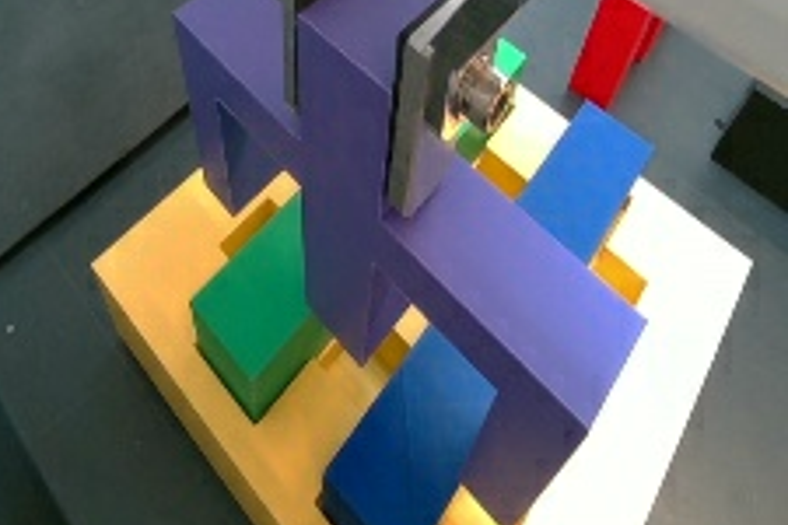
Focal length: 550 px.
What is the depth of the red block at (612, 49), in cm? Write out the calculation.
Physical size: about 3.8 cm
Edges: (585, 36), (638, 62)
Size in the image = sqrt((638 - 585)^2 + (62 - 36)^2) = 59 px
Depth = focal length * physical size / size in the image = 550 * 3.8 / 59 = 35.4 cm
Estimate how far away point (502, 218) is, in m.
0.15
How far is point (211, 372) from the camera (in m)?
0.23
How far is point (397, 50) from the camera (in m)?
0.12
